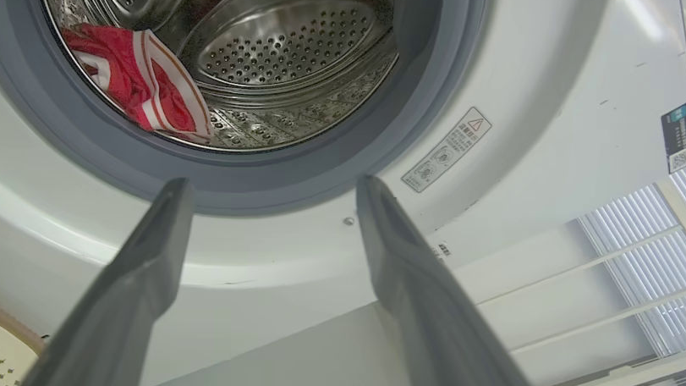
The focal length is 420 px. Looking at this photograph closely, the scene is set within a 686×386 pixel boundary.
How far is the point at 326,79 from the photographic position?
724mm

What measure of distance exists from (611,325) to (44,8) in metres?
2.402

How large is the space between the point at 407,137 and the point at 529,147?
9.1cm

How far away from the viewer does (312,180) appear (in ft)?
1.157

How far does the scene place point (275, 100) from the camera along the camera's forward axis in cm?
71.5

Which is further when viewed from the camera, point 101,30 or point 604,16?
point 101,30

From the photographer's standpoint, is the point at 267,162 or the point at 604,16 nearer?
the point at 604,16

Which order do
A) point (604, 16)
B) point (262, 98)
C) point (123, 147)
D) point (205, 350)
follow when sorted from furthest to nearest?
1. point (262, 98)
2. point (205, 350)
3. point (123, 147)
4. point (604, 16)

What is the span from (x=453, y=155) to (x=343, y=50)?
421 millimetres

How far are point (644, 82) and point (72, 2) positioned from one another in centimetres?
67.5

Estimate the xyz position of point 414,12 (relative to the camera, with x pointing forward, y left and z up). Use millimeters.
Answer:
(309, -53, 134)

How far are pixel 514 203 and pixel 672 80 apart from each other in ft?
0.447

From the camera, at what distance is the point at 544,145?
0.331 m

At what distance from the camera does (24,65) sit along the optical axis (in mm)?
261

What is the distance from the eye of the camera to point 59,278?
0.370 m

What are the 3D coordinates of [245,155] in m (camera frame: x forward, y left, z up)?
(0.402, 0.096, 0.037)

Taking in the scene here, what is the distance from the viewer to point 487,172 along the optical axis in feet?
1.158

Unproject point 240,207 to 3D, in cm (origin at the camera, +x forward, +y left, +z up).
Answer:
(36.1, 9.0, -1.4)

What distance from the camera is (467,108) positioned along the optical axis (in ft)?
1.062

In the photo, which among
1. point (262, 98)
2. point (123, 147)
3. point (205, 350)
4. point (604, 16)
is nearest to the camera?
point (604, 16)

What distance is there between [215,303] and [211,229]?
0.280ft

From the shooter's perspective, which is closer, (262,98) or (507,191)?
(507,191)

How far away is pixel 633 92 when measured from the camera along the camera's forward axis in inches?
12.11
